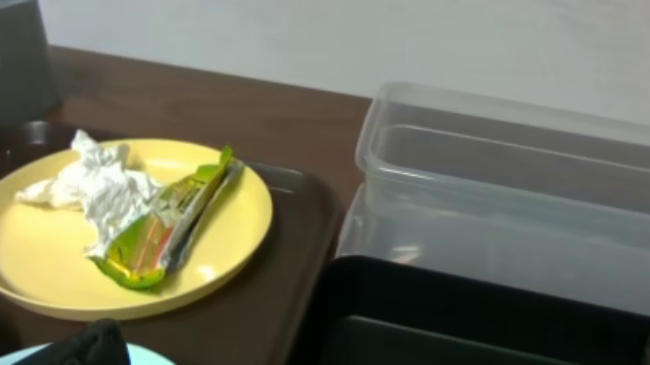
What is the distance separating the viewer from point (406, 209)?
315mm

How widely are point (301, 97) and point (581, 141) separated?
0.318 m

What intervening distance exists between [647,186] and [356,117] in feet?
0.970

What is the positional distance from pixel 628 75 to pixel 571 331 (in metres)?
0.377

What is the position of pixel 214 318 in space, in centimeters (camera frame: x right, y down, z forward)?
(-6.4, 8.0, 31.6)

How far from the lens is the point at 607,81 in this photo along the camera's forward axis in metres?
0.555

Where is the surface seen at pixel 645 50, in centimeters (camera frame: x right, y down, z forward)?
(34.7, -14.3, 53.1)

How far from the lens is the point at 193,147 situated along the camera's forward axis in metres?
0.434

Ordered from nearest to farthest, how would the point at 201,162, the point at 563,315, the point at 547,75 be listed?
the point at 563,315 → the point at 201,162 → the point at 547,75

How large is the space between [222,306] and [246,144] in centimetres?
20.5

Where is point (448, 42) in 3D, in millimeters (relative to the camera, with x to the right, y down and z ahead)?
(138, -155, 568)

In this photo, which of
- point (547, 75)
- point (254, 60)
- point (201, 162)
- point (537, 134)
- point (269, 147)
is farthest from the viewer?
point (254, 60)

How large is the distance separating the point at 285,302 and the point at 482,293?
0.120m

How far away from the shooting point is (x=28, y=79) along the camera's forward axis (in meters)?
0.491

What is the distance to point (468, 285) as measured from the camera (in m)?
0.298

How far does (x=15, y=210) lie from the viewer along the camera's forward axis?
36.9 cm

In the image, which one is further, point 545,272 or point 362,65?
point 362,65

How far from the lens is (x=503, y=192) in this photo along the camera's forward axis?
29.3 centimetres

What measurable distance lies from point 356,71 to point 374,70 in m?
0.021

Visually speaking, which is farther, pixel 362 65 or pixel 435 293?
pixel 362 65

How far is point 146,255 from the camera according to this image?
336mm

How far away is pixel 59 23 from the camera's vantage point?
25.37 inches

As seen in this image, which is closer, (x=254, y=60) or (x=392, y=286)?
(x=392, y=286)
